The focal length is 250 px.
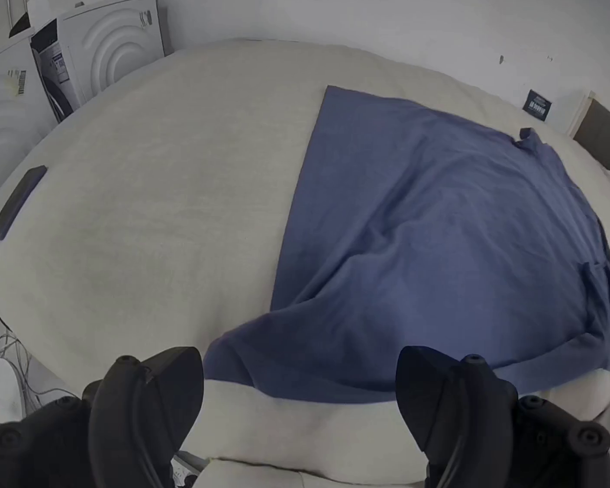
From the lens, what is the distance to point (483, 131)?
37.0cm

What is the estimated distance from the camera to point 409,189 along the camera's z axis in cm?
25.0

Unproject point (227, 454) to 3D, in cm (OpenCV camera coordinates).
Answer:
(-4.9, 13.7, 11.7)

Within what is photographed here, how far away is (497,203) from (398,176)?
145 millimetres

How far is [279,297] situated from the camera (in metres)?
0.178

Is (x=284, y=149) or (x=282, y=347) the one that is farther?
(x=284, y=149)

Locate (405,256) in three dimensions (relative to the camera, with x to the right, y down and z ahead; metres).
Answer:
(0.087, 0.011, 0.202)

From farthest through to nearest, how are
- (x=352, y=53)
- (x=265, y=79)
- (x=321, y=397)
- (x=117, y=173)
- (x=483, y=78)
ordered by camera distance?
(x=483, y=78) → (x=352, y=53) → (x=265, y=79) → (x=117, y=173) → (x=321, y=397)

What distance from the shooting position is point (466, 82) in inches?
31.89

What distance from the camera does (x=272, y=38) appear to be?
2.761 feet

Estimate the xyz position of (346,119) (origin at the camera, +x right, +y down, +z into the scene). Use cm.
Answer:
(6.1, -18.4, 33.1)

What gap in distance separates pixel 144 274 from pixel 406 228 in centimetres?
23.8

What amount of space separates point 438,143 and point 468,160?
0.053 meters

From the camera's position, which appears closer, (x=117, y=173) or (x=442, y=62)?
(x=117, y=173)

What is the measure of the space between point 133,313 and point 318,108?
36.6cm

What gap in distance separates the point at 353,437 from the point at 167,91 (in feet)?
2.044

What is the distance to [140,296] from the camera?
17.1 cm

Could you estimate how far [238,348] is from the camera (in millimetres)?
151

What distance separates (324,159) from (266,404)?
24.6cm

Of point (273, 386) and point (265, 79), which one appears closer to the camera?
point (273, 386)

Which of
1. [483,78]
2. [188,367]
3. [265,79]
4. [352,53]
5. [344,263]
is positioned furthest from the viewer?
[483,78]

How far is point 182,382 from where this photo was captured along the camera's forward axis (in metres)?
0.081

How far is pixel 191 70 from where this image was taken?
49.2 cm
